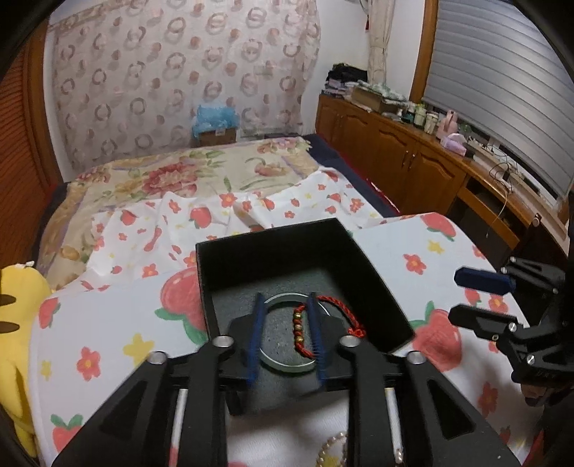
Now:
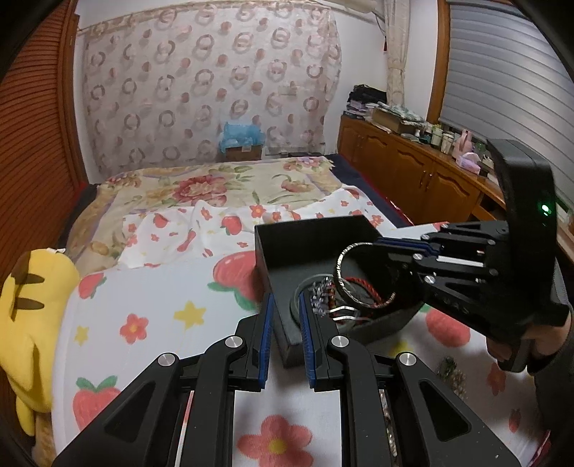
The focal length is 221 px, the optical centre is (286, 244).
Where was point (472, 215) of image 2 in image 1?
[457, 197]
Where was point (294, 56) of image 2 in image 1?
[270, 35]
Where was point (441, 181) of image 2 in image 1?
[424, 162]
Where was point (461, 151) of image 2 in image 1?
[445, 132]
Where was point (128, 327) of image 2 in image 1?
[83, 362]
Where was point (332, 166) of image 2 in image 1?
[309, 147]
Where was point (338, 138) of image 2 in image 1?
[316, 117]
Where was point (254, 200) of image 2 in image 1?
[226, 187]
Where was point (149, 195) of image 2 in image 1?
[119, 189]
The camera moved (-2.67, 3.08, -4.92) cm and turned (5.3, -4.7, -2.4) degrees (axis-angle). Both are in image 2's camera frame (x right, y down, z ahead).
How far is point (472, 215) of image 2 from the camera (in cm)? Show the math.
Match in image 1: (457, 197)
Lens distortion: too large to triangulate
Estimated depth ≈ 94.6 cm
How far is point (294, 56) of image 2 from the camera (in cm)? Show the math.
Match in image 1: (270, 35)
Lens distortion: too large to triangulate
Estimated depth ≈ 140.1 cm
